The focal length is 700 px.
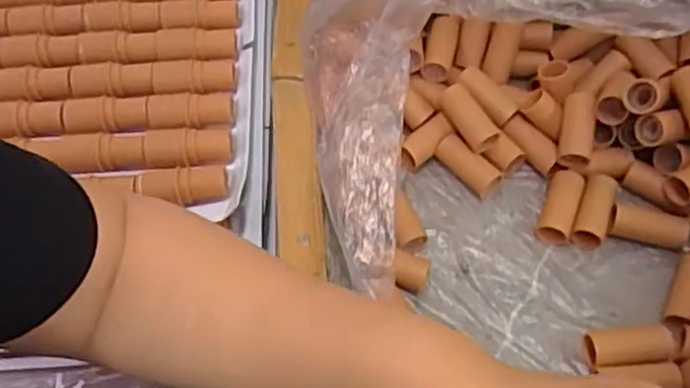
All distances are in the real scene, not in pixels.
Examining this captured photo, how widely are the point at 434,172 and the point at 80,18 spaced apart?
0.284 metres

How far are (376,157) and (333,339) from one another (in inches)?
5.62

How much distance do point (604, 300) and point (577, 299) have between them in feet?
0.054

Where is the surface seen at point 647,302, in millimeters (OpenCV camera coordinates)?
(184, 66, 425)

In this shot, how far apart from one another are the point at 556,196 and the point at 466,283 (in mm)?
84

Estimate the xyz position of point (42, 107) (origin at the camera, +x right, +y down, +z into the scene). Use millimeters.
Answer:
(-209, -60, 484)

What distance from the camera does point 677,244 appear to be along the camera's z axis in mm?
442

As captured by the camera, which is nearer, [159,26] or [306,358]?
[306,358]

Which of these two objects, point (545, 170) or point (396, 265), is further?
point (545, 170)

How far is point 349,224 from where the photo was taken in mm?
422

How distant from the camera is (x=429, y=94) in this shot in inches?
19.42

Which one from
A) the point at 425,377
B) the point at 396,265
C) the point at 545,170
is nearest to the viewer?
the point at 425,377

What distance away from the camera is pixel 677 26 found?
0.427m

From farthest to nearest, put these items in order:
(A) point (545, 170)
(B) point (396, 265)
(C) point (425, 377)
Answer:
1. (A) point (545, 170)
2. (B) point (396, 265)
3. (C) point (425, 377)

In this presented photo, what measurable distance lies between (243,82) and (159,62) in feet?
0.197

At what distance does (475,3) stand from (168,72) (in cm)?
21.5

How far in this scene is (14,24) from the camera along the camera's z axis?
0.516 meters

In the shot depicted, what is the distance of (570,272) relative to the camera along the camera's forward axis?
443 millimetres

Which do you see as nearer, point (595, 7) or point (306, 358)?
point (306, 358)

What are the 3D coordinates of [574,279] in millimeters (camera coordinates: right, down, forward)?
(144, 54, 440)

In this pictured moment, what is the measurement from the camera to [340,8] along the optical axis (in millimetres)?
432

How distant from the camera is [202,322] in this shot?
1.078ft

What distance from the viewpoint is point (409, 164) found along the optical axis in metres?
0.472
